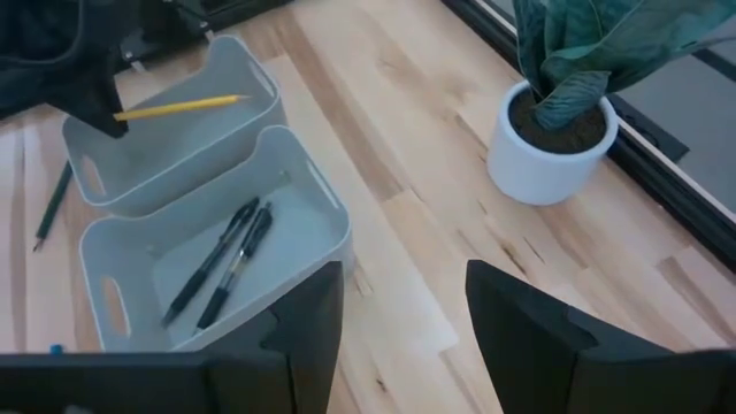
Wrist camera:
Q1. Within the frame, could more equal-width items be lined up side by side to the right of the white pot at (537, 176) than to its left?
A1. No.

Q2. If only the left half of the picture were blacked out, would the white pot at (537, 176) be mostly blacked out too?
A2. No.

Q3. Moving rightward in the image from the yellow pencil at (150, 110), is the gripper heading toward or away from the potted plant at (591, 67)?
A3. Toward.

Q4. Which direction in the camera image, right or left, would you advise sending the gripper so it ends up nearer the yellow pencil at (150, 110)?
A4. Left.

